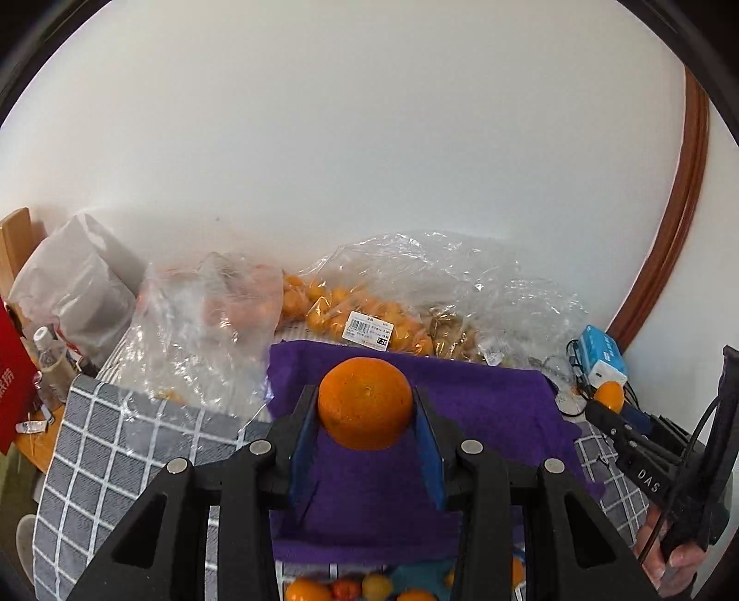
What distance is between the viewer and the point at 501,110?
27.9cm

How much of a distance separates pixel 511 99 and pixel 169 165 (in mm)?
505

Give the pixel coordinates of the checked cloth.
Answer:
(116,444)

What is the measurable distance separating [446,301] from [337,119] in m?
0.290

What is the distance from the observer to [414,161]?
332mm

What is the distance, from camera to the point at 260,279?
331mm

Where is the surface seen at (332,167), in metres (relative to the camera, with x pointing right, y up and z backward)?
(-0.043, 0.202, -0.334)

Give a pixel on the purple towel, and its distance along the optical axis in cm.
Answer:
(485, 407), 31.5 cm

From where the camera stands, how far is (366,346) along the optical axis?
34.5 centimetres

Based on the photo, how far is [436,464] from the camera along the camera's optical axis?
0.073 metres

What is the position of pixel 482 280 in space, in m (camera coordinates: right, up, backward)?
(0.134, 0.046, -0.304)

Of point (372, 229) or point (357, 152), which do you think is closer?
point (357, 152)

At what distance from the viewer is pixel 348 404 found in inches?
4.00

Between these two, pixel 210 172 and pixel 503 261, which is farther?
pixel 503 261

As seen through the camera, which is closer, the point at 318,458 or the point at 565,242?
the point at 318,458

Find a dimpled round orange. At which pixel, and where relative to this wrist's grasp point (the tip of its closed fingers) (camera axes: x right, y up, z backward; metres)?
(365, 409), offset (0.000, 0.002, 0.029)

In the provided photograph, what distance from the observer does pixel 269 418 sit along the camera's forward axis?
248 millimetres

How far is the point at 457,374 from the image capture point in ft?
1.051

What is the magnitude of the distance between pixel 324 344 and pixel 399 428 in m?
0.202

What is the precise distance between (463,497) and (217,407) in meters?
0.240
